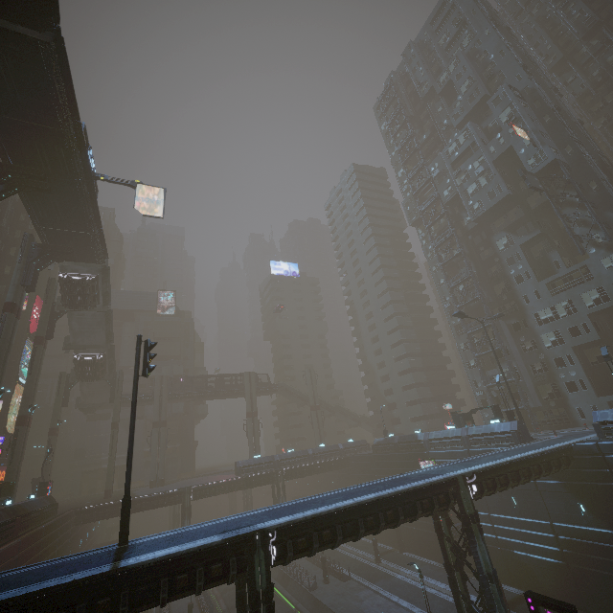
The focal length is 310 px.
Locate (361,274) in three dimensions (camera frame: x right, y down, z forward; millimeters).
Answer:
(13836, -8061, 77000)

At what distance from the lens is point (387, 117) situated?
2675 inches

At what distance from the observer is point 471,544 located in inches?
732

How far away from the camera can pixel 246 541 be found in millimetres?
13477

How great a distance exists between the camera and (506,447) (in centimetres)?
3000

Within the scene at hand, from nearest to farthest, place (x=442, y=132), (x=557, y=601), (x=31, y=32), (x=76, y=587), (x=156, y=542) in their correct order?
(x=76, y=587) → (x=156, y=542) → (x=557, y=601) → (x=31, y=32) → (x=442, y=132)

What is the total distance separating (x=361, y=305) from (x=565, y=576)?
185 feet

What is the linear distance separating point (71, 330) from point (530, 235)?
6434cm

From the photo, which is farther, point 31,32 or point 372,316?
point 372,316

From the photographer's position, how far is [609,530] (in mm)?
23078

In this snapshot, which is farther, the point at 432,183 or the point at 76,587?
the point at 432,183

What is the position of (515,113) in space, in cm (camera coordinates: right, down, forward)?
(2846, -2625, 4169)

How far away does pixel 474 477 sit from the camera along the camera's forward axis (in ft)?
65.8

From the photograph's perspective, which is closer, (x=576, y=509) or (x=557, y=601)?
(x=557, y=601)

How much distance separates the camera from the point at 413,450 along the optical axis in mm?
41281

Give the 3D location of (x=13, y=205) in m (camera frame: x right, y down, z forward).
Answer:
(-41.47, -14.32, 43.44)

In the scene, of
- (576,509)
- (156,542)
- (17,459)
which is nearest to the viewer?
(156,542)

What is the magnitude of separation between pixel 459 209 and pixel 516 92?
1682 cm

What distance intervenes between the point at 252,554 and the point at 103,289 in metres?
37.4

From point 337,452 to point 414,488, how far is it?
1534 inches

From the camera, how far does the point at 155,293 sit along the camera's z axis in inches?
3123

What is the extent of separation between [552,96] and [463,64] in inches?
588

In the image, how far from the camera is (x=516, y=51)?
167ft
